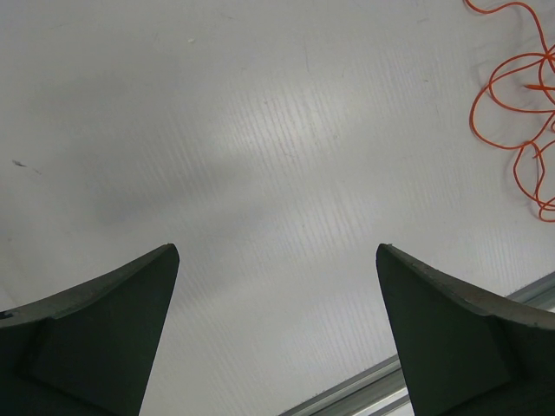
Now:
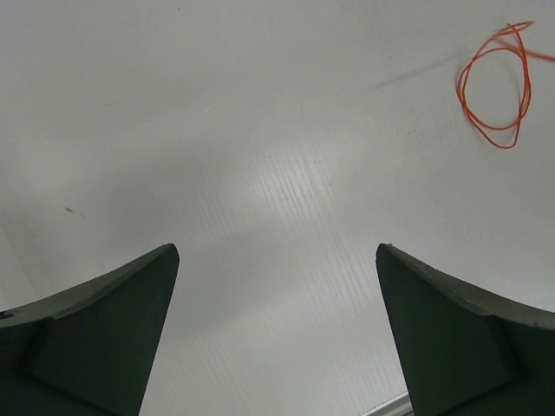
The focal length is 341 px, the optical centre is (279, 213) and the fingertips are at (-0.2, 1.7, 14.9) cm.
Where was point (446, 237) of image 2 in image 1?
[452, 198]
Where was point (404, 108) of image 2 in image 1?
[423, 50]
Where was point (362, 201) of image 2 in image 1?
[367, 158]
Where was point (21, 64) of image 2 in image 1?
out of view
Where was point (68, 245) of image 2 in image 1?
[22, 207]
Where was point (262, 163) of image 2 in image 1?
[257, 110]
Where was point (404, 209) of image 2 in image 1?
[411, 167]
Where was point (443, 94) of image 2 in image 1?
[469, 34]
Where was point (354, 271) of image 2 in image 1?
[354, 235]
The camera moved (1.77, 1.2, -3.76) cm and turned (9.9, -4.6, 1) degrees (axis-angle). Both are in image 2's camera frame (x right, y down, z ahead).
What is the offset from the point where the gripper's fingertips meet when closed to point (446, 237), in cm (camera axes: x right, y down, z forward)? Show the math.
Same point in image 1: (452, 198)
Lens distortion: small
Corrected for the turn = (452, 198) rotated by (-9.9, 4.6, -1) degrees = (490, 254)
Shift in x = 490 - 446 = 44 px
Pixels from centre = 490 - 279 = 211 px
Depth = (focal length * move right - pixels from centre * move ahead) / shift = (341 * 1.77 - 211 * (-3.76)) / 44 = (603.57 - (-793.36)) / 44 = 1396.93 / 44 = 31.7 cm
Right of the camera = (x - centre x) * depth / focal length = (446 - 279) * 31.7 / 341 = 15.5 cm
Down from the camera = (y - centre y) * depth / focal length = (237 - 213) * 31.7 / 341 = 2.2 cm
From the fingertips = (right, down, depth) - fingertips = (15.5, 2.2, 31.7) - (-0.2, 1.7, 14.9) = (15.7, 0.5, 16.8) cm
Between the fingers? no
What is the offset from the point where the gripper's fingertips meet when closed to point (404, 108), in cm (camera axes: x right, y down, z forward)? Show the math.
Same point in image 1: (423, 50)
Lens distortion: small
Corrected for the turn = (423, 50) rotated by (-9.9, 4.6, -1) degrees = (443, 110)
Shift in x = 443 - 404 = 39 px
Pixels from centre = 443 - 279 = 164 px
Depth = (focal length * move right - pixels from centre * move ahead) / shift = (341 * 1.77 - 164 * (-3.76)) / 39 = (603.57 - (-616.64)) / 39 = 1220.21 / 39 = 31.3 cm
Right of the camera = (x - centre x) * depth / focal length = (404 - 279) * 31.3 / 341 = 11.5 cm
Down from the camera = (y - centre y) * depth / focal length = (108 - 213) * 31.3 / 341 = -9.6 cm
From the fingertips = (right, down, depth) - fingertips = (11.5, -9.6, 31.3) - (-0.2, 1.7, 14.9) = (11.7, -11.3, 16.4) cm
Between the fingers? no
